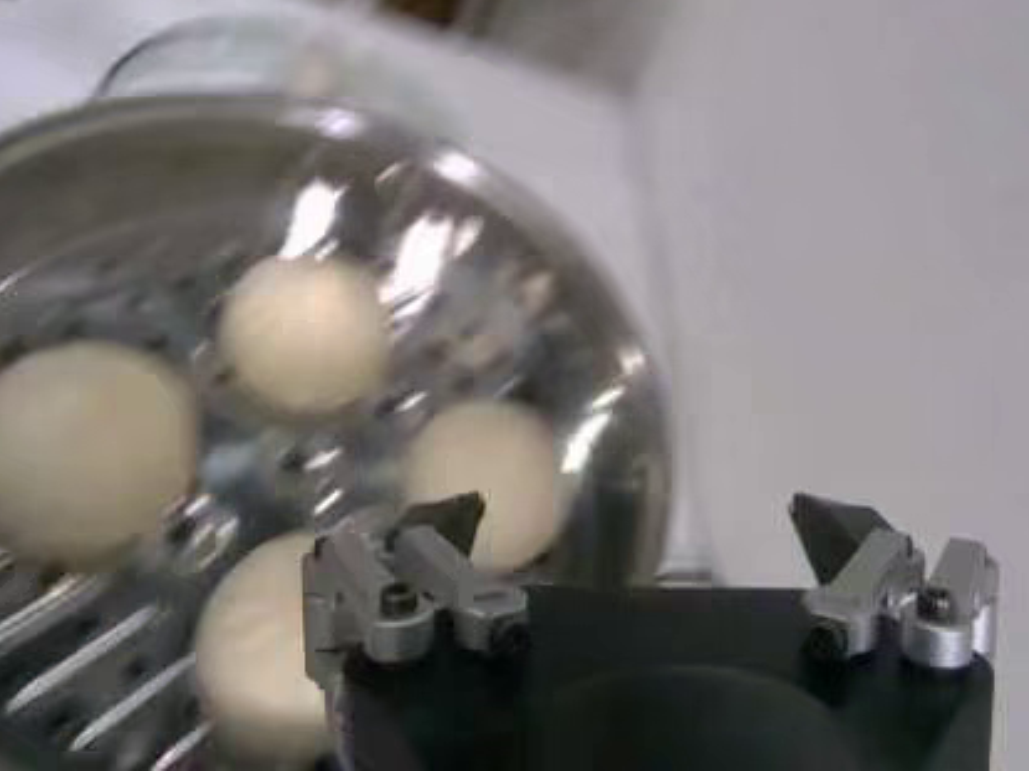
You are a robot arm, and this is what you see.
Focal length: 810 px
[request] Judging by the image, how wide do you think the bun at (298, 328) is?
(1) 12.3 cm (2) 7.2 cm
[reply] (2)
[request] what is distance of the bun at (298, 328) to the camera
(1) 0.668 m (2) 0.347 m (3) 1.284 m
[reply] (2)
